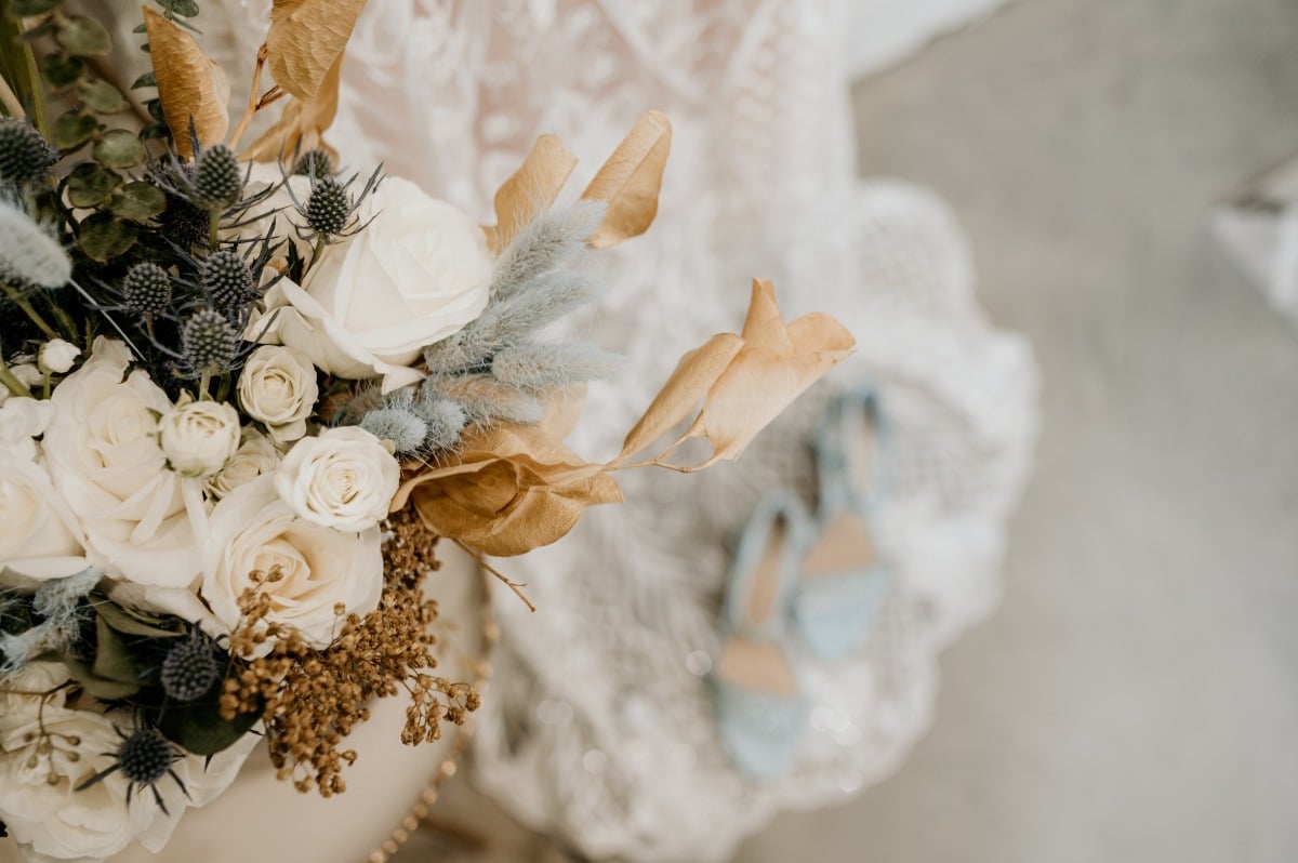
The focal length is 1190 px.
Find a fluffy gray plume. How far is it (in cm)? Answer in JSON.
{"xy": [512, 319], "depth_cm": 44.2}
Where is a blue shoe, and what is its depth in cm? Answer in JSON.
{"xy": [760, 642], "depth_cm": 96.6}
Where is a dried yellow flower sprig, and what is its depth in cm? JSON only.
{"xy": [345, 669], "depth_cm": 43.2}
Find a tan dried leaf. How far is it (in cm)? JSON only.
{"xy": [742, 381], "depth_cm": 43.1}
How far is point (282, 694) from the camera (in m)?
0.417
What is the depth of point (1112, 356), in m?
1.251
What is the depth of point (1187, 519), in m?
1.186
